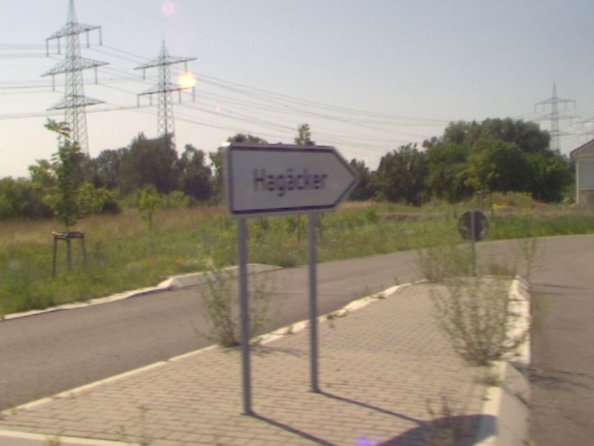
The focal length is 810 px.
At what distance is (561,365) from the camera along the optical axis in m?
7.67

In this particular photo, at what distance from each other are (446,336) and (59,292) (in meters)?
6.56

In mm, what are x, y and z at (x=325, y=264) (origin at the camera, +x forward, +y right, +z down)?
(20378, 688, 968)

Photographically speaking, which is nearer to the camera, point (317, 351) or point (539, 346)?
point (317, 351)

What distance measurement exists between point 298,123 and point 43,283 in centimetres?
1798

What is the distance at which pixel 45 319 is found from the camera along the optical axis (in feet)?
34.6

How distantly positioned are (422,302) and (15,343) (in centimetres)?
582

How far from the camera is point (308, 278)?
645 inches

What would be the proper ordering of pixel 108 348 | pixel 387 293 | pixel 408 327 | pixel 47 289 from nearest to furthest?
pixel 108 348 < pixel 408 327 < pixel 47 289 < pixel 387 293

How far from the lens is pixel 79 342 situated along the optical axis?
8693mm

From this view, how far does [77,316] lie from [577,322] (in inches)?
255

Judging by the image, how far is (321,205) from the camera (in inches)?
229

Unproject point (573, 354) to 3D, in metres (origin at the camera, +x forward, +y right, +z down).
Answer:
(8.23, 2.74, 1.25)

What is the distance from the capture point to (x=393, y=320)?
10263mm

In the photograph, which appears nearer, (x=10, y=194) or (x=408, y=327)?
(x=408, y=327)

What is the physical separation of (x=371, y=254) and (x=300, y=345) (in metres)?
15.4

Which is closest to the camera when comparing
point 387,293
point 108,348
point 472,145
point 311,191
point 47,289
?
point 311,191

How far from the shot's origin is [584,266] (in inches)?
827

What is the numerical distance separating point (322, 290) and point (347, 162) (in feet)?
27.3

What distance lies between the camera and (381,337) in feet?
29.3

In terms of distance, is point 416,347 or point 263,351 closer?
point 263,351

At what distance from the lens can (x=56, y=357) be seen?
7.94 metres

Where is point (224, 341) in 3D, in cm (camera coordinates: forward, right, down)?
(792, -72, 110)
